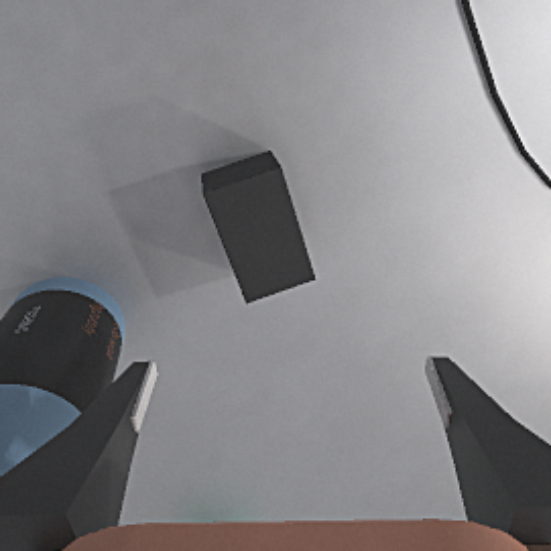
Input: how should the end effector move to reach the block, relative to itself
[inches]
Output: Left 0.6 inches, then up 0.5 inches, then forward 3.2 inches
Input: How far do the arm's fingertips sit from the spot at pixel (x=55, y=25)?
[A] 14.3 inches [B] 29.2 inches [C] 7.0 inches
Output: C
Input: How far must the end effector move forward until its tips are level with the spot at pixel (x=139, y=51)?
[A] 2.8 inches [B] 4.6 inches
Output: B
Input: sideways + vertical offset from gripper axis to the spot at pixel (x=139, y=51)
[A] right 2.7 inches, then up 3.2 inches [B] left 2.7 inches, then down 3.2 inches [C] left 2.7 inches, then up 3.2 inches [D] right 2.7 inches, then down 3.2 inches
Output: C
